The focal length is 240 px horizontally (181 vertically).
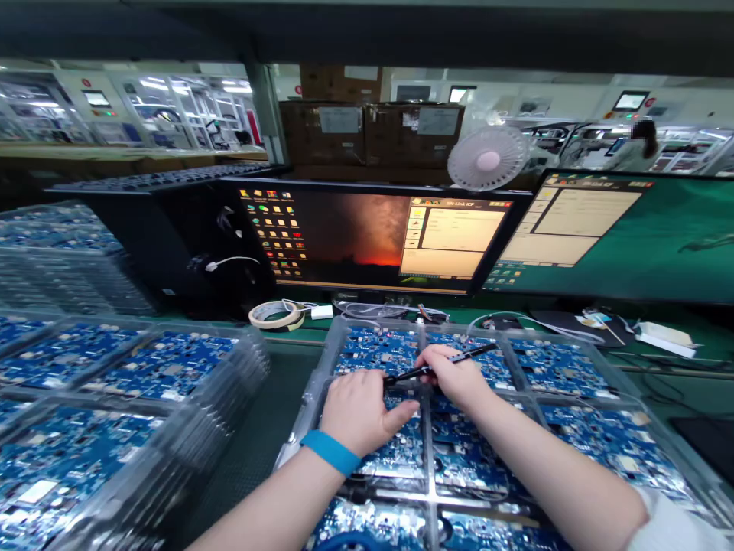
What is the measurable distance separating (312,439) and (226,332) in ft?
0.797

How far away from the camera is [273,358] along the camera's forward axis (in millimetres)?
449

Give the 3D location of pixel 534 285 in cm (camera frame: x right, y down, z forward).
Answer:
(36.1, 2.8, 50.1)

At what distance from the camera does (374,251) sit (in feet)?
1.471

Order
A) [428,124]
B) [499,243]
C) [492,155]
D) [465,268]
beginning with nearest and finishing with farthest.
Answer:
[492,155] < [499,243] < [465,268] < [428,124]

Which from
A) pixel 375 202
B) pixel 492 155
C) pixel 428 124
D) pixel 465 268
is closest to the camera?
pixel 492 155

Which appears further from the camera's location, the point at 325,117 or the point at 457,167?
the point at 325,117

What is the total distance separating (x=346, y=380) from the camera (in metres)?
0.311

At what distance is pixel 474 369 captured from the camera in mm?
275

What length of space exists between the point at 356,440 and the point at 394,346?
19.9 centimetres

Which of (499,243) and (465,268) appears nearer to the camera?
(499,243)

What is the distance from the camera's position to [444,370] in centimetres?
26.0

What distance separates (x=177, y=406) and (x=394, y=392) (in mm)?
263

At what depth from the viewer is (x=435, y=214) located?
0.375 m

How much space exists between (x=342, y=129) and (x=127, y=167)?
26.78 inches

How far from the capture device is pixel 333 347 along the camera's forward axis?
1.359 ft

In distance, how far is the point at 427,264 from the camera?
46.4 cm

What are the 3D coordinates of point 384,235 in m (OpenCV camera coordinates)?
(0.031, -0.091, 0.418)

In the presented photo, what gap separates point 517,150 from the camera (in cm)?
28.7

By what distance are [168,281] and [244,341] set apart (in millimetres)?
251

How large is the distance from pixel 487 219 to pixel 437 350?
0.272 m

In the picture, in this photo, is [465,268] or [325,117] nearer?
[465,268]

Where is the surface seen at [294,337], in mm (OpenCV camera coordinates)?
(-148, 171, 513)
